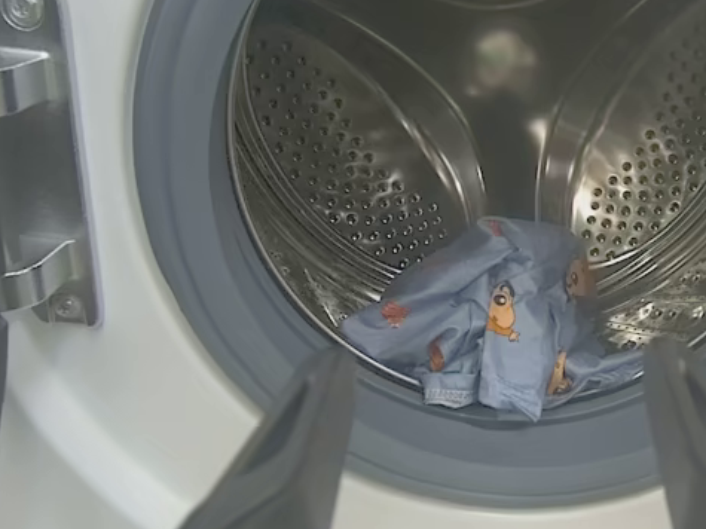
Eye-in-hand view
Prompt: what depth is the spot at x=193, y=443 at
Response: About 14.2 inches.

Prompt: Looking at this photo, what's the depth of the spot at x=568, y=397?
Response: About 15.5 inches.

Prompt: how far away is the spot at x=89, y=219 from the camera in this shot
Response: About 12.1 inches.

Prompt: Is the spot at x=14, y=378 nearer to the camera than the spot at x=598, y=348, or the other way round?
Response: The spot at x=14, y=378.

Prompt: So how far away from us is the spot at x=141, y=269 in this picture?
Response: About 12.5 inches.

